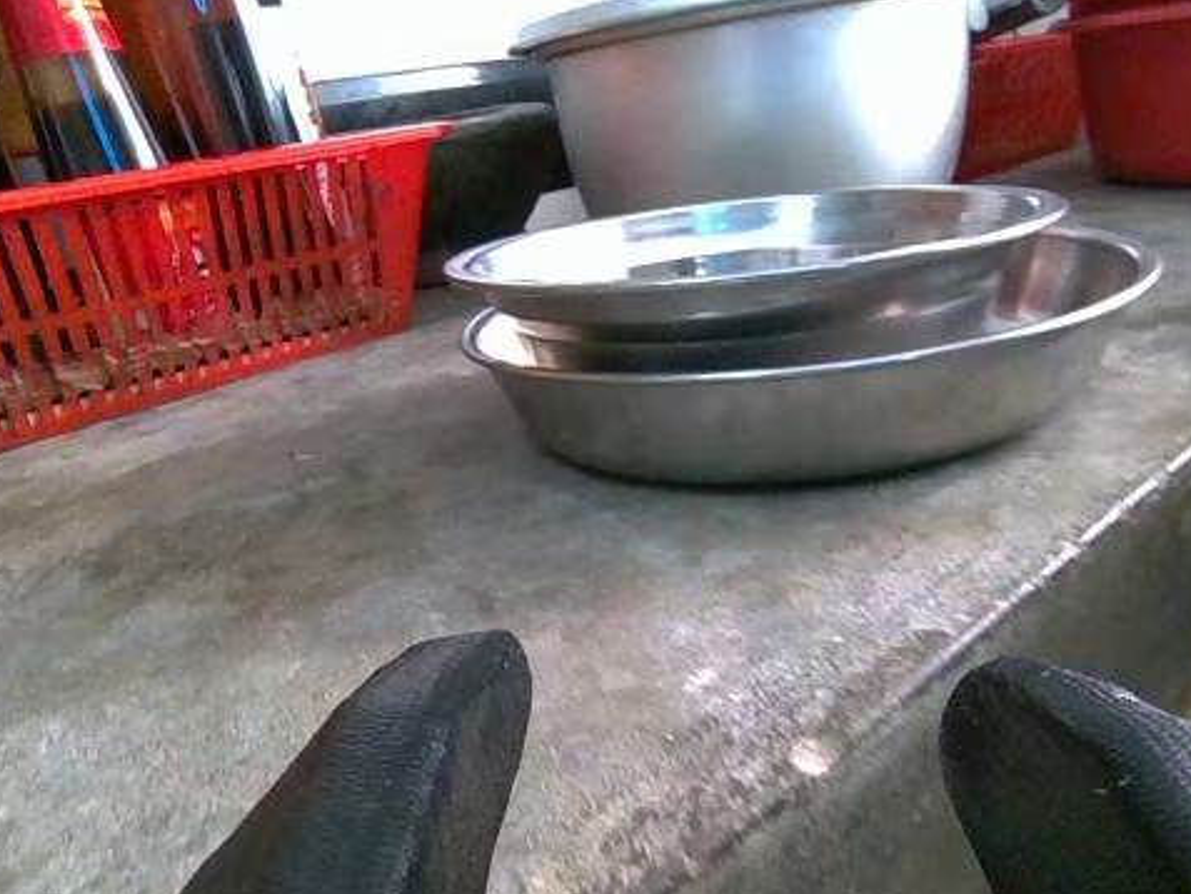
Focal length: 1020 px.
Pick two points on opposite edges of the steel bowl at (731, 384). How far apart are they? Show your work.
Real span ≈ 14.0 cm
Edge pixels: (520, 414), (1109, 331)
Span in the image = √((1109 - 520)² + (414 - 331)²) = 595 px
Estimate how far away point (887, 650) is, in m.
0.170
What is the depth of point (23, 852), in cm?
15.0
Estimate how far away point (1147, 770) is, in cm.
7.1
